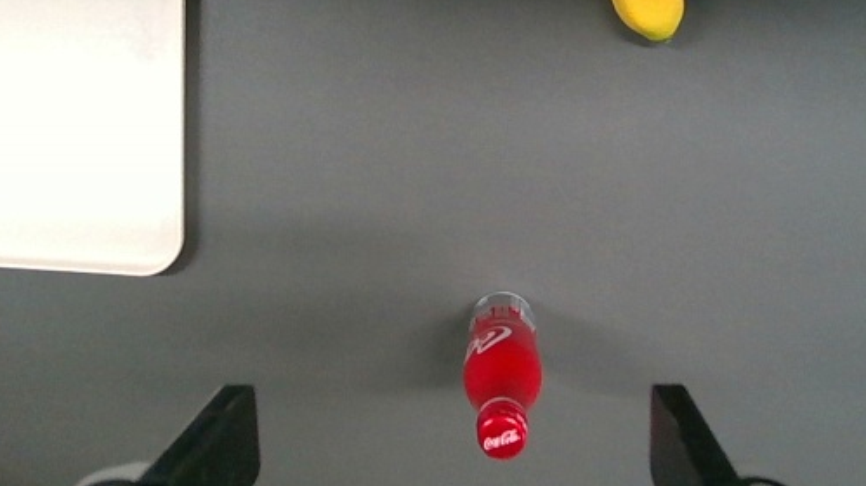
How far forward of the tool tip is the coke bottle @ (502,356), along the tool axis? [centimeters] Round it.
The coke bottle @ (502,356): 26 centimeters.
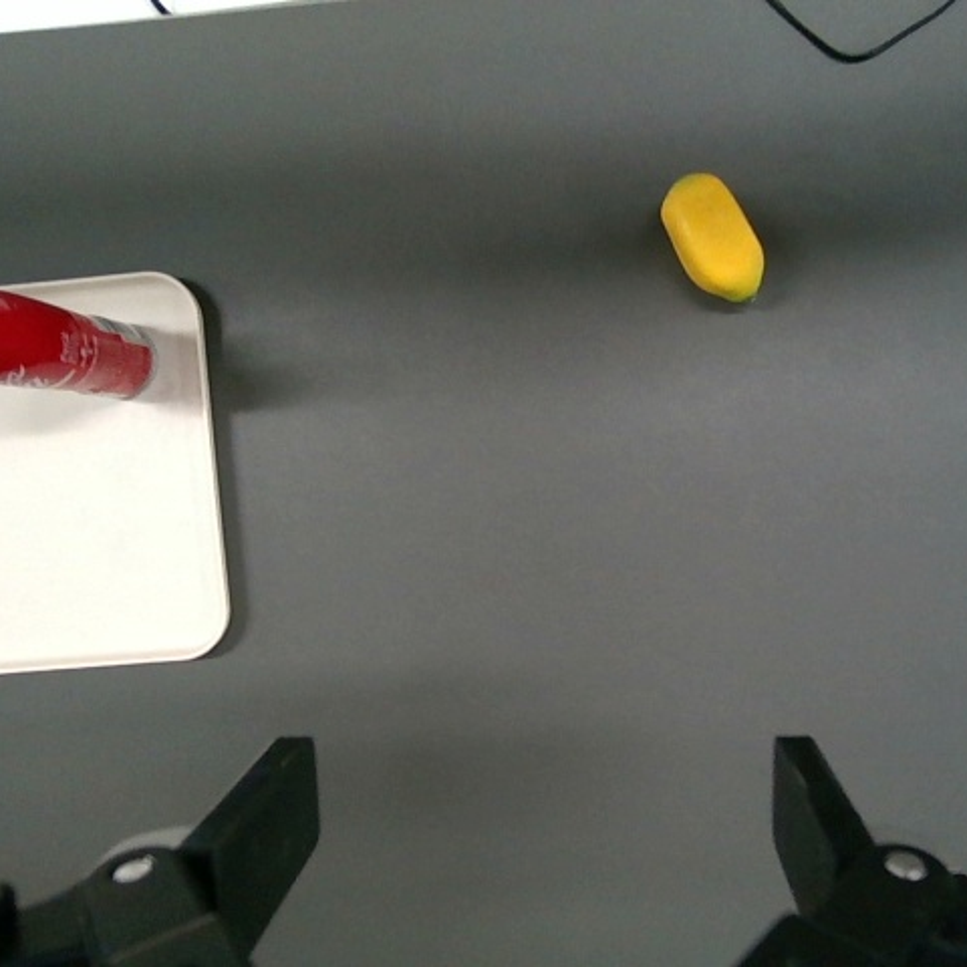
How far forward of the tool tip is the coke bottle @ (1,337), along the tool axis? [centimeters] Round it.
The coke bottle @ (1,337): 27 centimeters.
